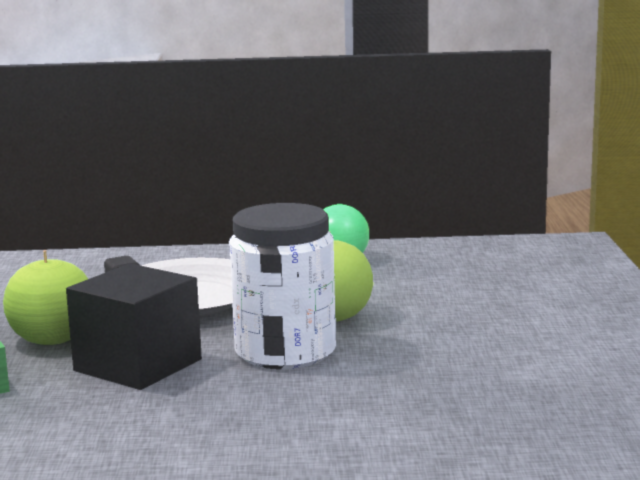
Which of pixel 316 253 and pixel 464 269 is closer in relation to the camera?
pixel 316 253

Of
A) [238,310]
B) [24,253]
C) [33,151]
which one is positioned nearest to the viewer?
[238,310]

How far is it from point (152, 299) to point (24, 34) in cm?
263.1

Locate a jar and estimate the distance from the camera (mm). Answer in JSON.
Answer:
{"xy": [283, 285], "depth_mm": 911}

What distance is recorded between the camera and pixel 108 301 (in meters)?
0.899

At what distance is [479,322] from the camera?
3.363 feet

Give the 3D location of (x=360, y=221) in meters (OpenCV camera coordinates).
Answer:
(0.040, -0.018, 1.169)

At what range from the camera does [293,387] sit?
90.3 centimetres

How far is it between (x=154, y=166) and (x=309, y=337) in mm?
715

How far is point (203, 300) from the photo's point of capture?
3.558 feet

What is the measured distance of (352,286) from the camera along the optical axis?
39.46 inches

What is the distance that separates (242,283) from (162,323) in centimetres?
6.8

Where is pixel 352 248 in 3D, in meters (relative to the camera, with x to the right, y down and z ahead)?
(0.028, 0.007, 1.023)

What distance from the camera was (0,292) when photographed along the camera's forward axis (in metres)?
1.133

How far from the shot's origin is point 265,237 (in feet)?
2.969

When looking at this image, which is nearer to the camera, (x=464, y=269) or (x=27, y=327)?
(x=27, y=327)

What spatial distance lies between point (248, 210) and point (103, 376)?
0.172 m

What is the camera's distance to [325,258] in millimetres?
924
